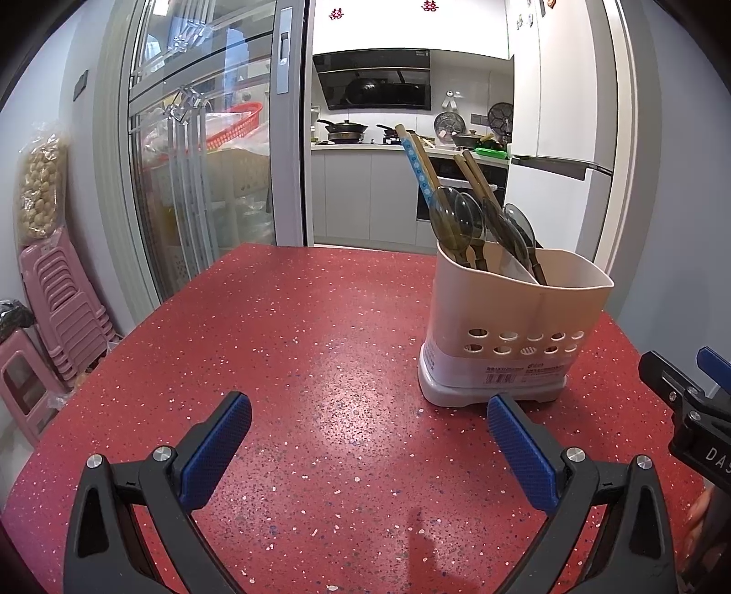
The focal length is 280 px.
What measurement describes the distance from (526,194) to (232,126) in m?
1.006

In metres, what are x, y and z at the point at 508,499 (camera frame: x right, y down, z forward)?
(0.103, 0.138, 0.156)

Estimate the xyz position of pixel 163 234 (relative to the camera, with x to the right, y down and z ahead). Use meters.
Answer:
(-0.674, -0.255, 0.718)

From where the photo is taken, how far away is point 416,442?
20.7 centimetres

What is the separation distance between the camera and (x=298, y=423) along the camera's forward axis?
0.219m

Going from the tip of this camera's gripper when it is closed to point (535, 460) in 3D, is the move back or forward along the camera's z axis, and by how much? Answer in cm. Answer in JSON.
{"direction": "back", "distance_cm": 6.5}

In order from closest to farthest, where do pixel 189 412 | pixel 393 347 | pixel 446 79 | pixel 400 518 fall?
pixel 400 518
pixel 189 412
pixel 393 347
pixel 446 79

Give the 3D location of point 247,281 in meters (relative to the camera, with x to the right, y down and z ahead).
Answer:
(-0.201, -0.052, 0.435)

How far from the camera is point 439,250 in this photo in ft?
0.615

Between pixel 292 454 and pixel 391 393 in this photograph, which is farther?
pixel 391 393

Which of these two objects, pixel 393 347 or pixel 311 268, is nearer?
pixel 393 347

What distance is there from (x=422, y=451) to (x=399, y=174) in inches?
72.83

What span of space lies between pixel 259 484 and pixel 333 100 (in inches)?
101.28

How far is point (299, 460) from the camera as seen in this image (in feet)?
0.623

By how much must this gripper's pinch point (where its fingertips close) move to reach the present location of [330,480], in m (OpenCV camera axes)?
(-0.028, 0.087, 0.047)

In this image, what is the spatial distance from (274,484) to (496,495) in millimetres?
163

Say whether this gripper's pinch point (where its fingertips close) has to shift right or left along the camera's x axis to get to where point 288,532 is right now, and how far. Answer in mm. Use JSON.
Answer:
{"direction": "left", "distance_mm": 53}

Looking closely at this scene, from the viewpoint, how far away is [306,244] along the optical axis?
60.8 cm

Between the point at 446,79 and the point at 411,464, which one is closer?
the point at 411,464

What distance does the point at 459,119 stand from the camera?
1.782 metres

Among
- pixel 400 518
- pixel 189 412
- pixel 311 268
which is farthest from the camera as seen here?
pixel 311 268

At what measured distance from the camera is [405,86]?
1701mm

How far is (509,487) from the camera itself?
16.5 centimetres

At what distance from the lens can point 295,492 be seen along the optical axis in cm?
16.7

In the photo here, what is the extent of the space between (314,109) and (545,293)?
2557mm

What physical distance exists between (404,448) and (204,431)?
0.165 m

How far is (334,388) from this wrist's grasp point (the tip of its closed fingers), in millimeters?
134
